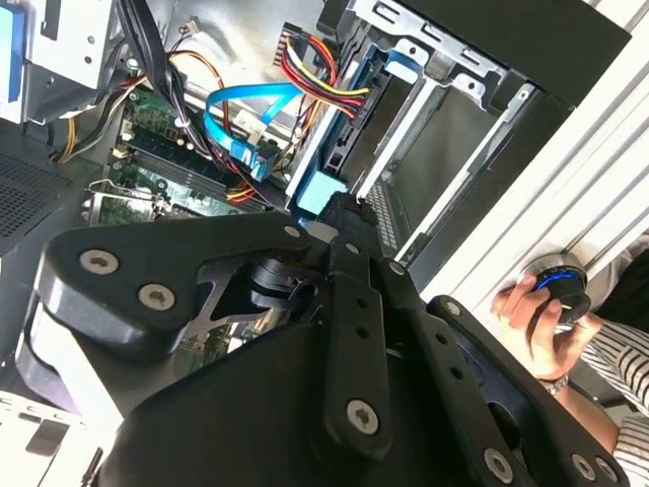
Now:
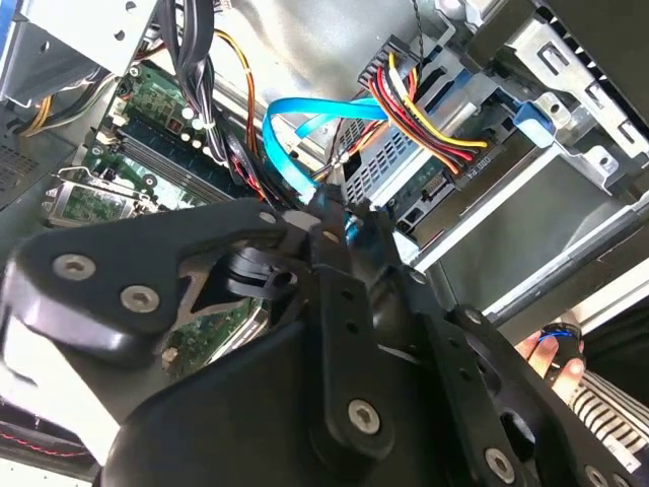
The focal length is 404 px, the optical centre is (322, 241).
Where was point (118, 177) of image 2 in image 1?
[136, 185]
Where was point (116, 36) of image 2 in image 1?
[85, 60]
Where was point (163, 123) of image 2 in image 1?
[163, 134]
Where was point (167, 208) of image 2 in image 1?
[180, 206]
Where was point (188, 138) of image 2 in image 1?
[182, 143]
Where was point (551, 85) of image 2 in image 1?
[392, 32]
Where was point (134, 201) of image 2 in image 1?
[152, 203]
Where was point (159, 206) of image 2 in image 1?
[173, 205]
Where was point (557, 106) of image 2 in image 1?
[413, 48]
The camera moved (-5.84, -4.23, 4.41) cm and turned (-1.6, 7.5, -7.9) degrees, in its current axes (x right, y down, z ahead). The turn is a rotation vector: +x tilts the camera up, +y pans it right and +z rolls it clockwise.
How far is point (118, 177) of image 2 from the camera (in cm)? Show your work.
Same point in image 1: (136, 185)
Lens distortion: small
Corrected for the turn = (136, 185) rotated by (1.6, -7.5, 7.9) degrees = (78, 138)
Disparity in x = 78 − 118 = -40 px
Pixels from centre = 78 − 322 = -244 px
Depth = (focal length × move right − pixels from centre × move ahead) ÷ disparity = (404 × (-5.84) − (-244) × 4.41) ÷ (-40) = (-2359.36 − (-1076.04)) ÷ (-40) = -1283.32 ÷ (-40) = 32.1 cm
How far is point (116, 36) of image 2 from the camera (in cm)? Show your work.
Same point in image 1: (85, 60)
Lens distortion: small
Corrected for the turn = (85, 60) rotated by (1.6, -7.5, 7.9) degrees = (35, -9)
Disparity in x = 35 − 116 = -81 px
Pixels from centre = 35 − 322 = -287 px
Depth = (focal length × move right − pixels from centre × move ahead) ÷ disparity = (404 × (-5.84) − (-287) × 4.41) ÷ (-81) = (-2359.36 − (-1265.67)) ÷ (-81) = -1093.69 ÷ (-81) = 13.5 cm
